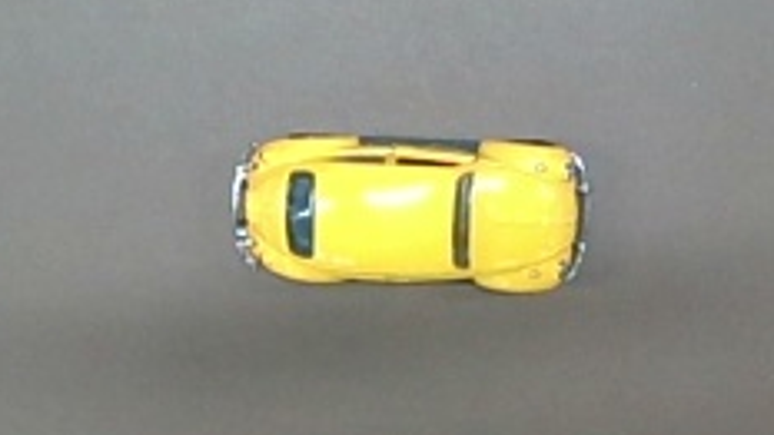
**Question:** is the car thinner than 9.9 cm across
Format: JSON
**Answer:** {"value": true}

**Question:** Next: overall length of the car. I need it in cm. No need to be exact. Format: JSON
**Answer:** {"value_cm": 11}

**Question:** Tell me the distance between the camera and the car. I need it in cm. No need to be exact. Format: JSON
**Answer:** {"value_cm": 38}

